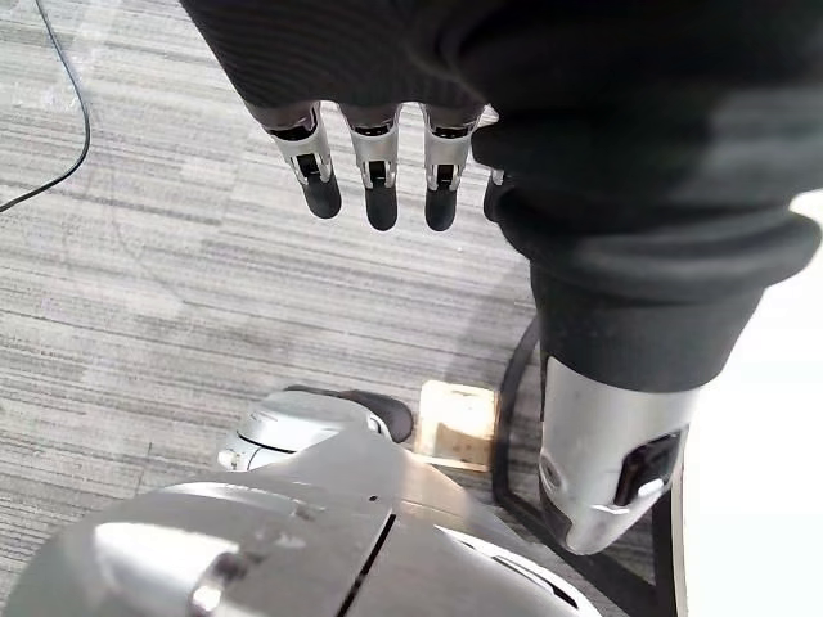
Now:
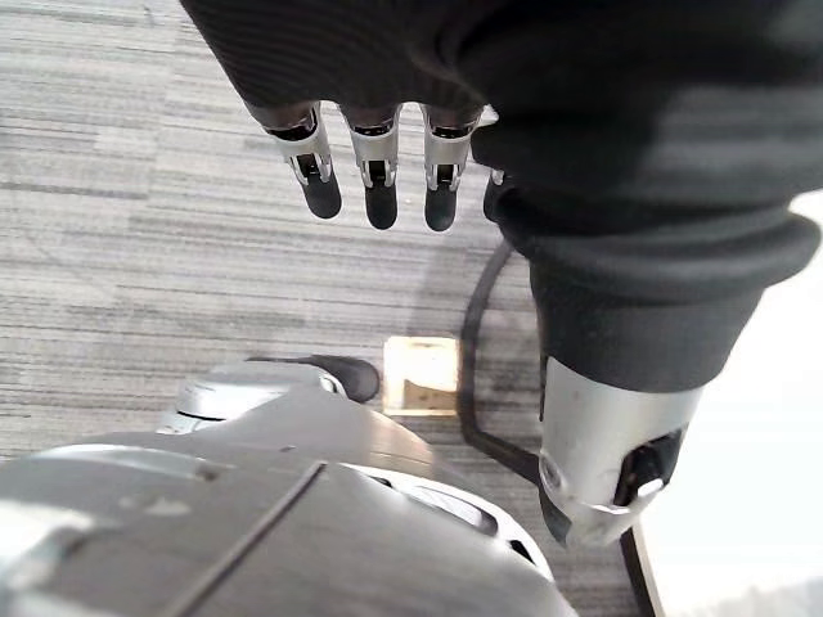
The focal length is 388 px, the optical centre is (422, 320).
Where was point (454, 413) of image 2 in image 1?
[486, 469]
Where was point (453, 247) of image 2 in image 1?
[500, 298]
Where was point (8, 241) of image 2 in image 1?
[92, 249]
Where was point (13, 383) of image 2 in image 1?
[75, 381]
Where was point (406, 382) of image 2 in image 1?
[440, 429]
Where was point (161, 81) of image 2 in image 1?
[248, 120]
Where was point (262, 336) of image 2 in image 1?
[306, 364]
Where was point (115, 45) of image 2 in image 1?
[211, 84]
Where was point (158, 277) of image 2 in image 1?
[220, 297]
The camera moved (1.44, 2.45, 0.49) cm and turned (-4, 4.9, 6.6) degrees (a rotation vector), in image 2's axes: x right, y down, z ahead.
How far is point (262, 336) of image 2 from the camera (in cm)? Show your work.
Match in image 1: (306, 364)
Lens distortion: small
Corrected for the turn = (306, 364) rotated by (4, -4.9, -6.6) degrees = (274, 353)
Shift in y = 353 - 336 = 17 px
Pixels from centre = 353 - 320 = 33 px
Depth = (focal length * move down - pixels from centre * move ahead) / shift = (388 * 2.45 - 33 * 0.49) / 17 = (950.6 - 16.17) / 17 = 934.43 / 17 = 55.0 cm
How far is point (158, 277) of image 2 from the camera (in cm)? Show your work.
Match in image 1: (220, 297)
Lens distortion: small
Corrected for the turn = (220, 297) rotated by (4, -4.9, -6.6) degrees = (172, 295)
Shift in y = 295 - 277 = 18 px
Pixels from centre = 295 - 320 = -25 px
Depth = (focal length * move down - pixels from centre * move ahead) / shift = (388 * 2.45 - (-25) * 0.49) / 18 = (950.6 - (-12.25)) / 18 = 962.85 / 18 = 53.5 cm
